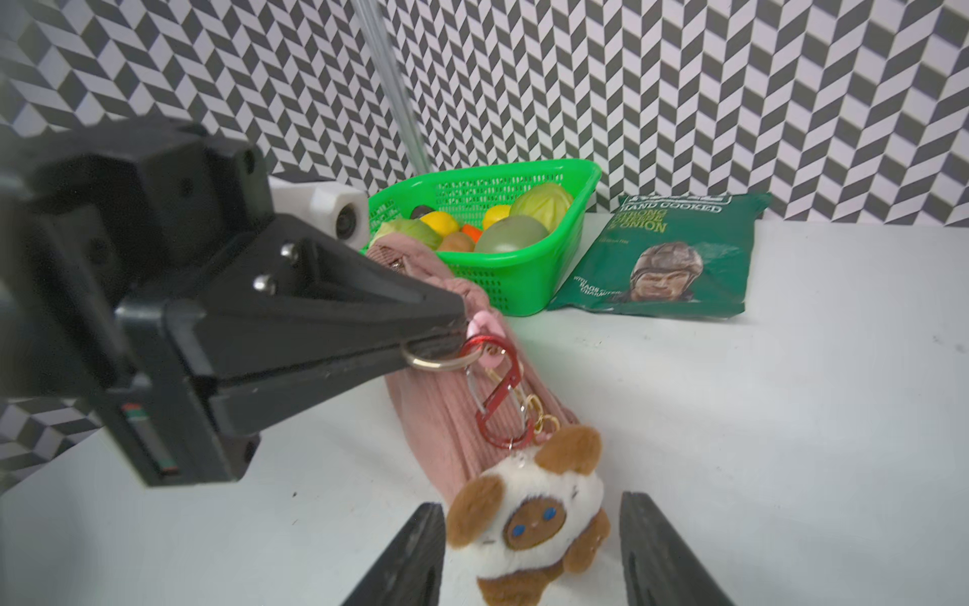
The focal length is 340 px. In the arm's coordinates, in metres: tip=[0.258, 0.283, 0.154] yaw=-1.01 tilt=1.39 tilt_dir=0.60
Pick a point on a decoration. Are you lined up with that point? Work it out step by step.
Decoration: at (529, 518)
Where the gripper would land if lowered vertically: below the picture
Offset right in the picture: about -0.004 m
Offset up in the picture: about 0.018 m
Picture right, in the arm's axes = (cos(yaw), sin(yaw)) = (cos(-1.01), sin(-1.01)) = (0.532, -0.847)
Picture up, in the arm's axes = (-sin(yaw), cos(yaw)) = (0.847, 0.532)
Move = offset right * picture right + offset up * picture up = -0.004 * (0.532, -0.847) + 0.018 * (0.847, 0.532) = (0.013, 0.013) m
New position = tip + move = (0.258, 0.283) + (0.013, 0.013) = (0.271, 0.296) m
Distance to move = sqrt(0.013^2 + 0.013^2) = 0.018 m
Lined up (within 0.02 m)? 0.018 < 0.02, so yes
